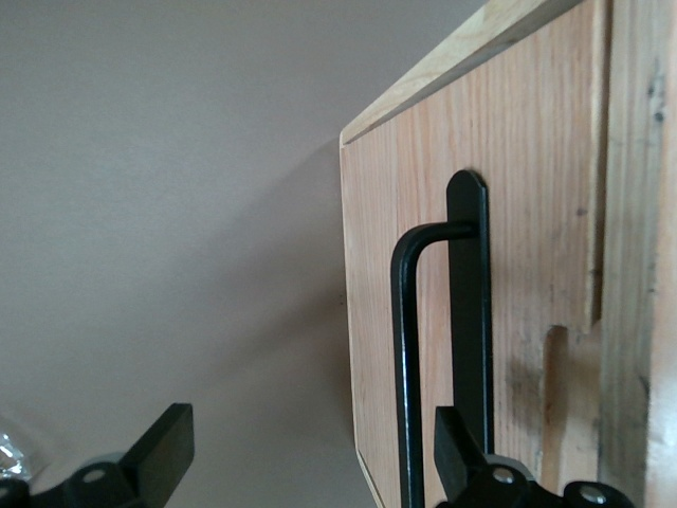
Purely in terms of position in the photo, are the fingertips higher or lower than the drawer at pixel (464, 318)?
Lower
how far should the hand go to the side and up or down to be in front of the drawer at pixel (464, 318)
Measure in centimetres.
Right by 6.5 centimeters, then up by 2.5 centimeters
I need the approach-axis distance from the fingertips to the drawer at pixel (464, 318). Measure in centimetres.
1.7 centimeters
